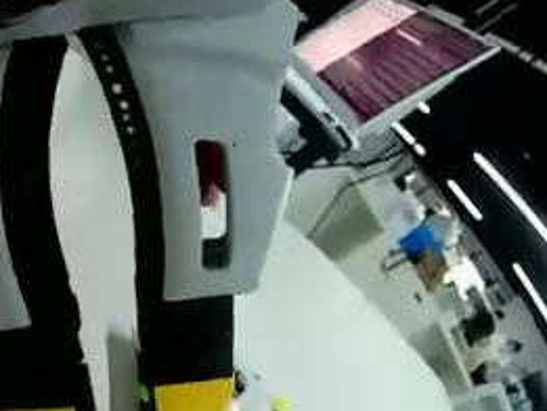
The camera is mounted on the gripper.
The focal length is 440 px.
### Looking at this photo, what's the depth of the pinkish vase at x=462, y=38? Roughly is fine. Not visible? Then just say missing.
missing

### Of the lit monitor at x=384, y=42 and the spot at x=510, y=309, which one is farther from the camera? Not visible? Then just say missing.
the spot at x=510, y=309

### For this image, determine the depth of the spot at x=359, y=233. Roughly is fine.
3482 mm

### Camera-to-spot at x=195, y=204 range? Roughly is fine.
84 mm

